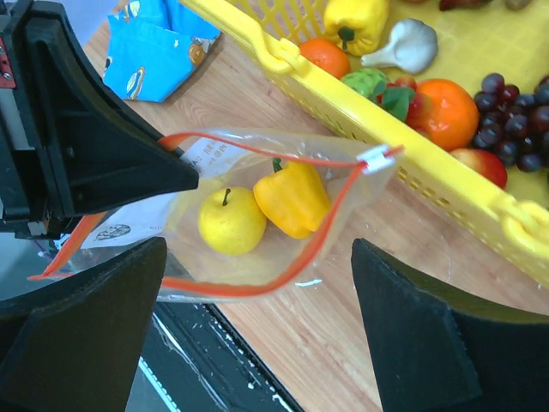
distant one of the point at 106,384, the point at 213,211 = The point at 213,211
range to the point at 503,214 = 15 centimetres
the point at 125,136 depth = 18 centimetres
